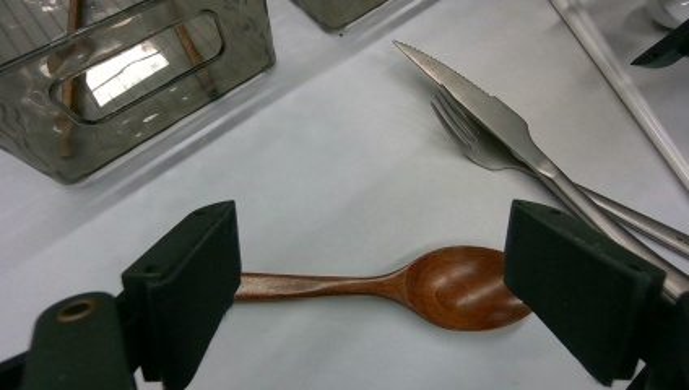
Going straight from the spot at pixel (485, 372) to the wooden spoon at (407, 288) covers five centimetres.
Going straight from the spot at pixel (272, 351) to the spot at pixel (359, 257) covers six centimetres.
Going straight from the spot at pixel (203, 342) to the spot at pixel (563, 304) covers eight centimetres.
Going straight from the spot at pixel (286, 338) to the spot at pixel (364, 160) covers eleven centimetres.
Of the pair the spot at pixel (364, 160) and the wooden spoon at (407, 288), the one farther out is the spot at pixel (364, 160).
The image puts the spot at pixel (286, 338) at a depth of seventeen centimetres.
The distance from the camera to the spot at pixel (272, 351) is seventeen centimetres.
